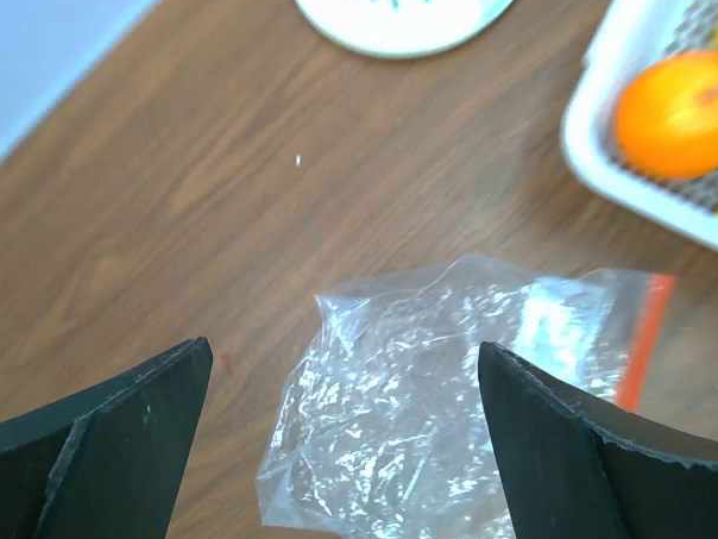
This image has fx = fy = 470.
Question: What's the depth to the bag at pixel x=457, y=413?
[1] 34.7 cm
[2] 19.8 cm
Answer: 1

Question: What's the depth to pixel x=274, y=521?
[1] 25.7 cm
[2] 18.0 cm
[3] 36.9 cm
Answer: 3

Question: What's the depth to pixel x=96, y=123?
[1] 42.2 cm
[2] 69.3 cm
[3] 25.7 cm
Answer: 1

Question: What's the depth to pixel x=584, y=229?
[1] 8.5 cm
[2] 34.0 cm
[3] 21.4 cm
[4] 13.5 cm
Answer: 2

Question: What's the depth to pixel x=137, y=206?
[1] 40.9 cm
[2] 24.4 cm
Answer: 1

Question: What's the depth to pixel x=303, y=198?
[1] 54.2 cm
[2] 38.1 cm
Answer: 2

